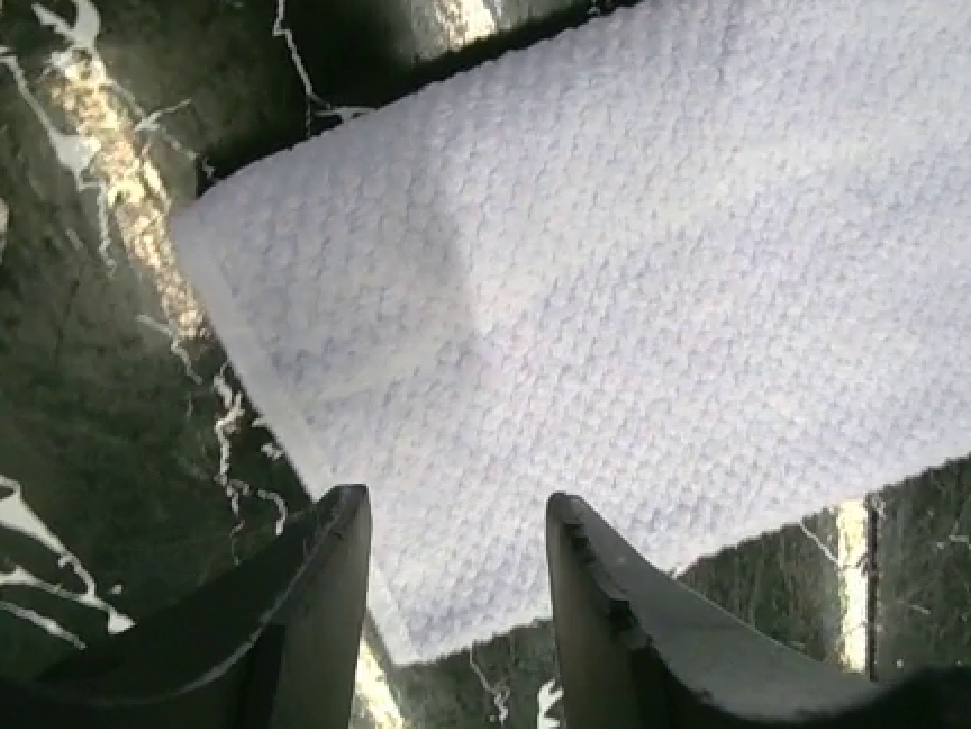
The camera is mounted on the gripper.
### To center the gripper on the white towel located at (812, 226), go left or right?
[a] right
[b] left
[a]

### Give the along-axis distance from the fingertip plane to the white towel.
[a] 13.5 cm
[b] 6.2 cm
[b]

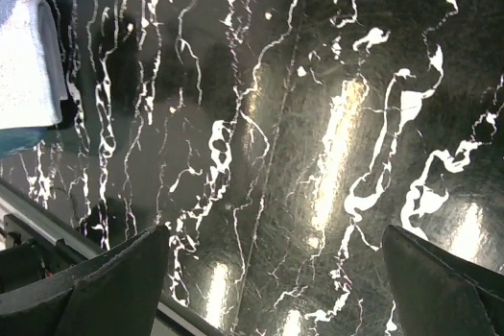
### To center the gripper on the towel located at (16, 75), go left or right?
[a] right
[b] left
[b]

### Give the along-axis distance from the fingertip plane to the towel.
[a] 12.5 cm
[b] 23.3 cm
[b]

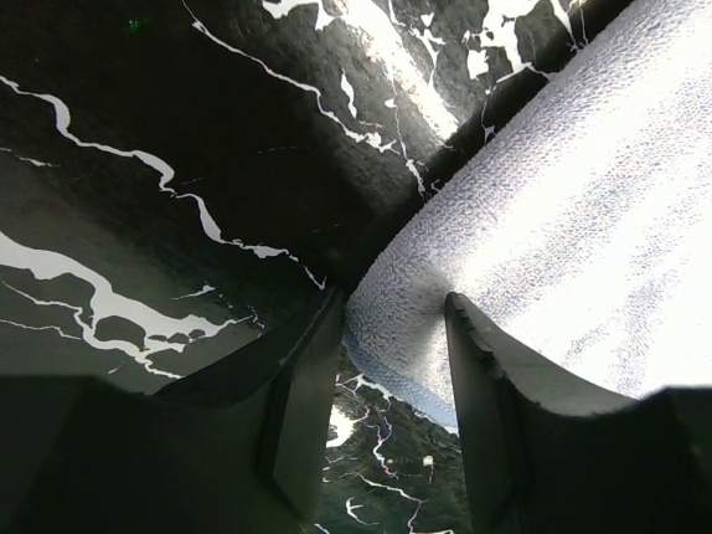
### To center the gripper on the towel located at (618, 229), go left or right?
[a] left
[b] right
[b]

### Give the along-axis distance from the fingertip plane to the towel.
2.7 cm.

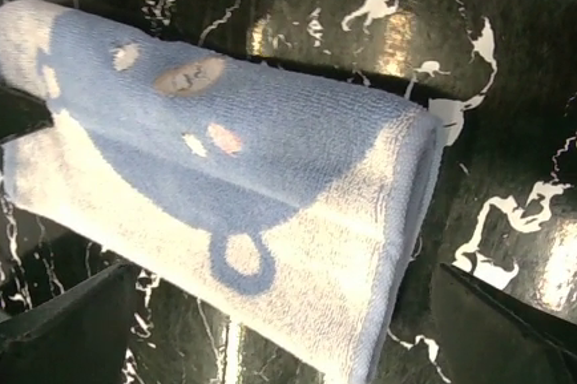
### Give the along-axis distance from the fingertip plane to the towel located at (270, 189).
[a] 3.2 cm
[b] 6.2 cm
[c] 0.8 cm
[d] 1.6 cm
[b]

